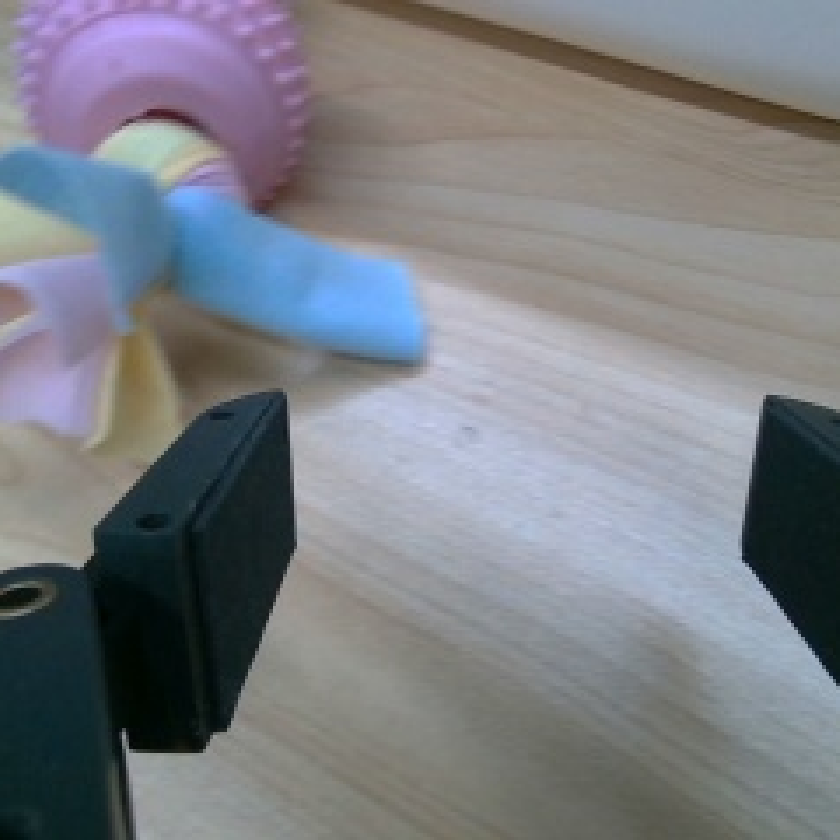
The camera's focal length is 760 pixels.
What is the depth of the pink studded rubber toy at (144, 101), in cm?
14.5
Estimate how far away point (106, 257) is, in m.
0.115
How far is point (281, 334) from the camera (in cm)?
14.4
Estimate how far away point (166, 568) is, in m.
0.067
